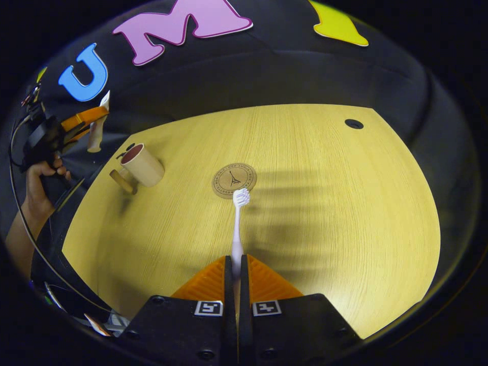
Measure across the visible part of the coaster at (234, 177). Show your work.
True size ≈ 9.6 cm
Edges: (213, 189), (254, 171)
Size in pixels = √((254 - 213)² + (189 - 171)²) = 45 px
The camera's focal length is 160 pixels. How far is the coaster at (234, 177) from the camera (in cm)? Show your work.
Depth = focal length · true size / size in pixels = 160 · 9.6 / 45 = 34.1 cm
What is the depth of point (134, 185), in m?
0.433
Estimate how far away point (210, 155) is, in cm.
41.1
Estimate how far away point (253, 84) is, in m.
0.404
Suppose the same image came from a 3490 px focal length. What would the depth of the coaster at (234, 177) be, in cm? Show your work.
Depth = focal length · true size / size in pixels = 3490 · 9.6 / 45 = 744.5 cm
